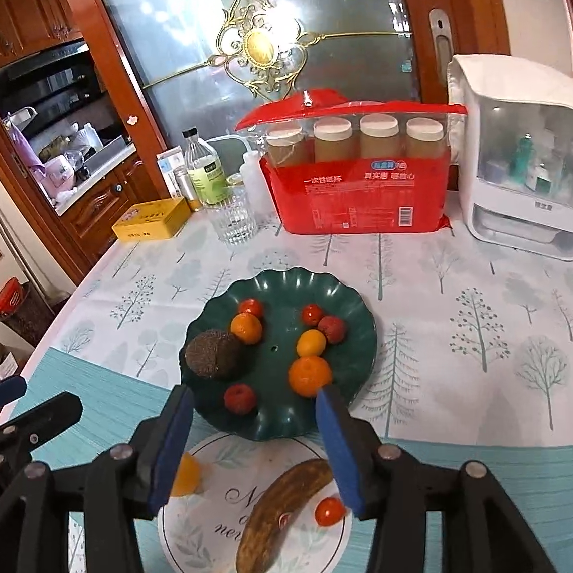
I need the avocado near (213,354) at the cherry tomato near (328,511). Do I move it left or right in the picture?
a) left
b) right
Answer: b
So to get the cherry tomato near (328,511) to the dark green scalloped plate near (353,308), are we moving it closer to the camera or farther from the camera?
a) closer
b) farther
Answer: b
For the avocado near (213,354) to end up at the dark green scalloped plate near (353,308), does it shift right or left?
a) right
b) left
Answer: a
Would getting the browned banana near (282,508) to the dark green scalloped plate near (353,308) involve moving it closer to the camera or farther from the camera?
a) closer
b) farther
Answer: b
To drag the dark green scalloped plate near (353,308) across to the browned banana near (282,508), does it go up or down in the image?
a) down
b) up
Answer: a
